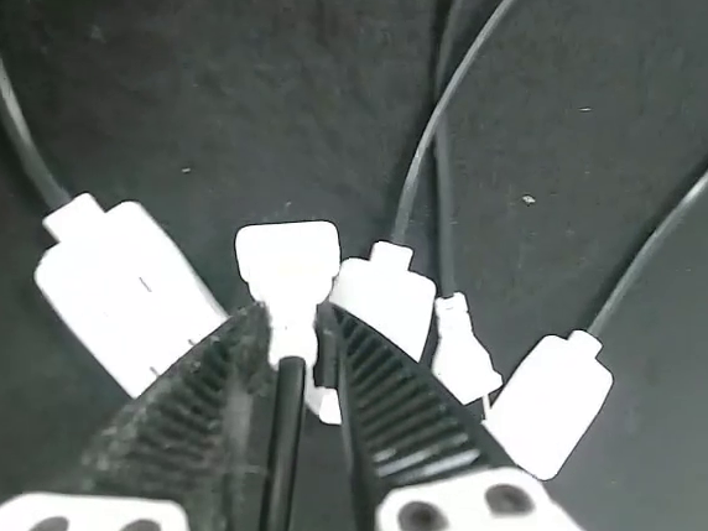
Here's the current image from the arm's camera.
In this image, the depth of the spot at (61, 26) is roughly 0.133 m.
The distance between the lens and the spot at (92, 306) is 0.144 m.
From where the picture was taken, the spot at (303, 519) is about 0.203 m away.
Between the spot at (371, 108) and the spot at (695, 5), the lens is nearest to the spot at (371, 108).
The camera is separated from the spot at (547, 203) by 0.208 m.
